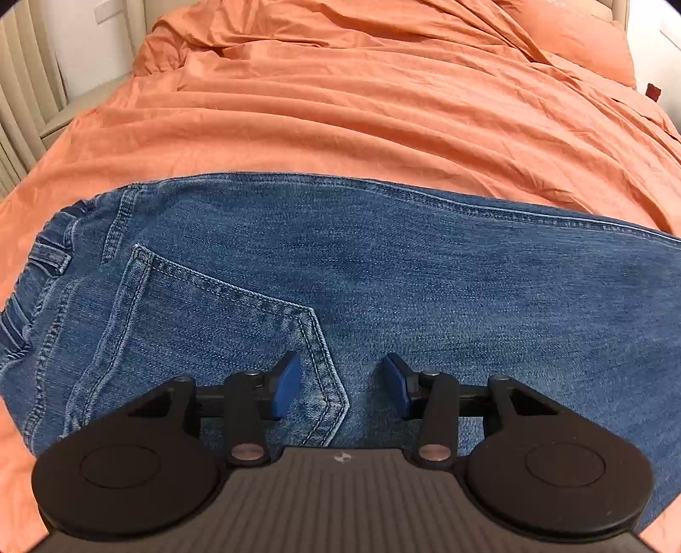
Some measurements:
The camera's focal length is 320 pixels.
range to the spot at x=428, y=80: 37.4 centimeters
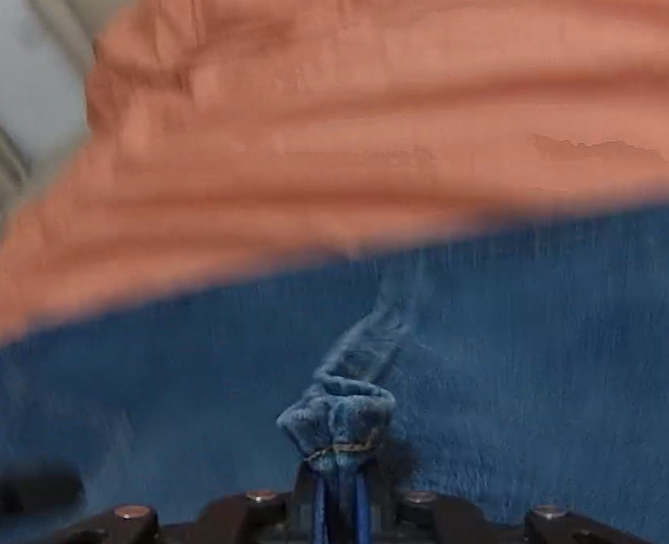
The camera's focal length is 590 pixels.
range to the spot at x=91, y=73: 99.4 centimeters
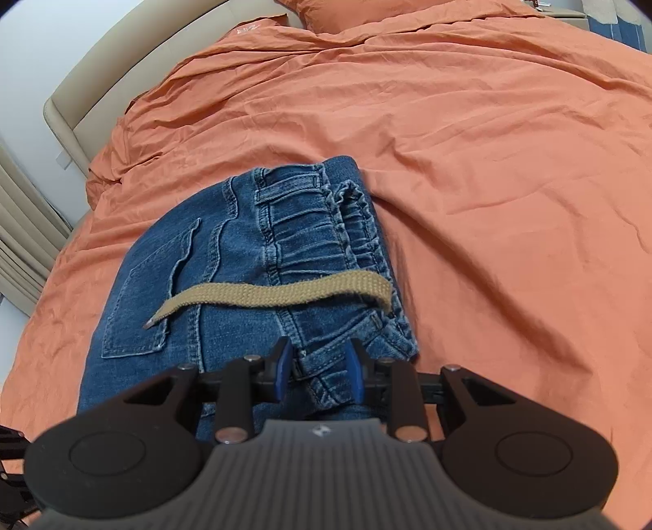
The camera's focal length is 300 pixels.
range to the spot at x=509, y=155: 20.0 centimeters
